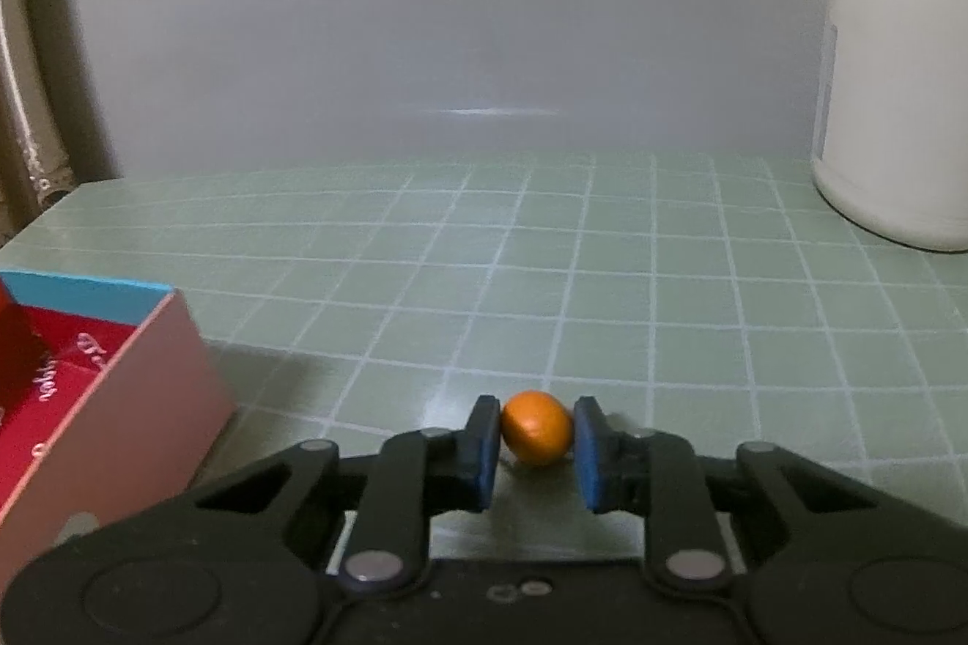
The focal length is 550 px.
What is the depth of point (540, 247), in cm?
26.5
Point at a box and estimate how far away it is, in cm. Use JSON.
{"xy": [96, 402], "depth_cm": 11.5}
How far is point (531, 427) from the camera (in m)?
0.132
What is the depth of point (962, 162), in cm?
20.0
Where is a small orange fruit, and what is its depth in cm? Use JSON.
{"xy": [536, 425], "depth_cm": 13.2}
